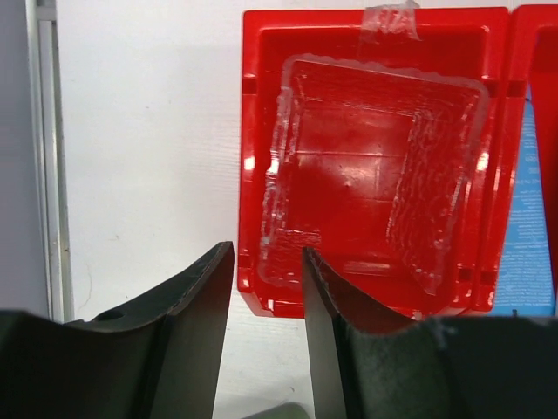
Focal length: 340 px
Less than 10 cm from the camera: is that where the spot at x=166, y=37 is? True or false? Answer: False.
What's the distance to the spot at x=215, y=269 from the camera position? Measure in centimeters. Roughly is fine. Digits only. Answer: 11
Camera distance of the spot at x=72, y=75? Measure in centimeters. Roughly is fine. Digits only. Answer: 26
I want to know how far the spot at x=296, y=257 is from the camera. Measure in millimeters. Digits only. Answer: 242
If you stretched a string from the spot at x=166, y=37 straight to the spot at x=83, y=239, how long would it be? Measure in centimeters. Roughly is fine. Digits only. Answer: 17
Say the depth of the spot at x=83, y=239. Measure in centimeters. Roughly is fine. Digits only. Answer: 28
